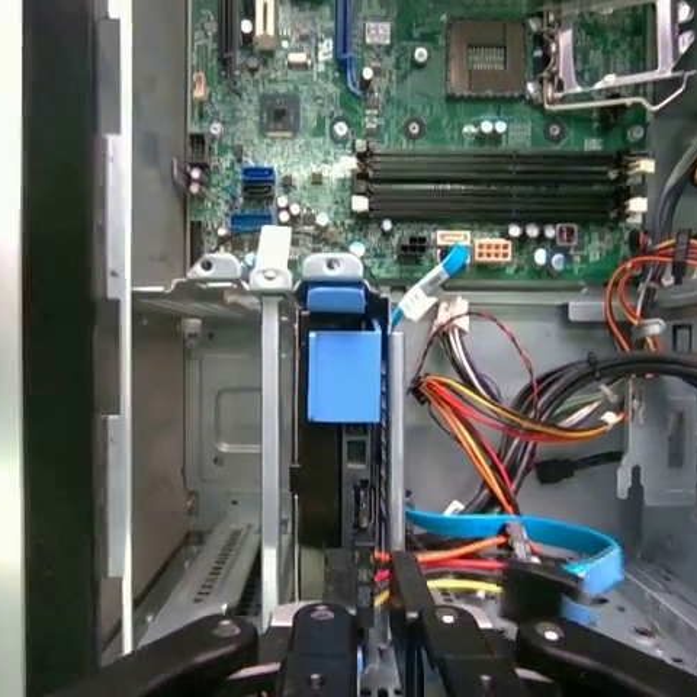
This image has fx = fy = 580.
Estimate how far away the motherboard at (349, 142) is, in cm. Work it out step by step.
Physical size ~ 24.6 cm
Edges: (189, 142), (646, 142)
Apparent size = 646 - 189 = 457 px
Depth = focal length * physical size / apparent size = 580 * 24.6 / 457 = 31.2 cm
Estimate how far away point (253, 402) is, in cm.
32.5
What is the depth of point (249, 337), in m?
0.323
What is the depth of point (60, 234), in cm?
15.1
